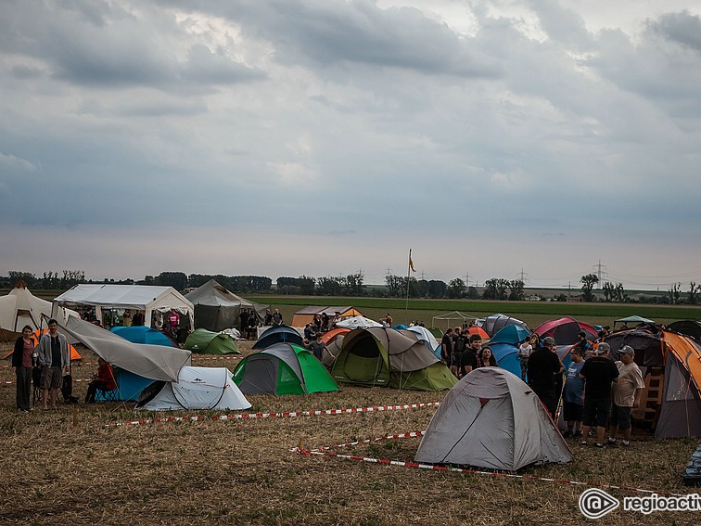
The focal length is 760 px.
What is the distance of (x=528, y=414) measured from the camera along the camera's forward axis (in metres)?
10.4

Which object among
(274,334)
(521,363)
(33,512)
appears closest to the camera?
(33,512)

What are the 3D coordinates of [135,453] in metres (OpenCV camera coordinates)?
(-3.08, 2.72, 10.97)

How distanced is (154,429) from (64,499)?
4444 millimetres

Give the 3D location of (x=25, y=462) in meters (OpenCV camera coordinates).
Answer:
(-4.33, 2.66, 10.22)

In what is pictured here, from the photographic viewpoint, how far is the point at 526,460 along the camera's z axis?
1006 centimetres

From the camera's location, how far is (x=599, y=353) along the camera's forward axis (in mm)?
12034

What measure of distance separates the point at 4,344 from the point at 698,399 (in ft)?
89.5

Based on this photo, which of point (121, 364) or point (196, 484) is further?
point (121, 364)

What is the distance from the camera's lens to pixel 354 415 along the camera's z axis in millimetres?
15195

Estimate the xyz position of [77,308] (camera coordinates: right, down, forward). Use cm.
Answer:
(-1545, 258, 4333)

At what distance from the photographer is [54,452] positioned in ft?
35.7

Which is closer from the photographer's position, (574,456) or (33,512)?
(33,512)

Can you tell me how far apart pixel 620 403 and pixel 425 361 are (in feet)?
26.3

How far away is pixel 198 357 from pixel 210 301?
42.0 ft

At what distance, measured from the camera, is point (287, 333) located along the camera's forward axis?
27720 mm

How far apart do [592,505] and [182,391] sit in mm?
9092

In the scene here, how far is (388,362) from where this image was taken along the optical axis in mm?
19790

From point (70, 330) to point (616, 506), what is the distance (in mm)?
11183

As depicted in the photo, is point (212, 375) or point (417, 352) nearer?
point (212, 375)

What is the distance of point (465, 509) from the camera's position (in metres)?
8.30

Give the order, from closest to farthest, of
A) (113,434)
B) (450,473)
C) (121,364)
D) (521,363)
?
(450,473)
(113,434)
(121,364)
(521,363)

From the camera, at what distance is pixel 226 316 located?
40.5m
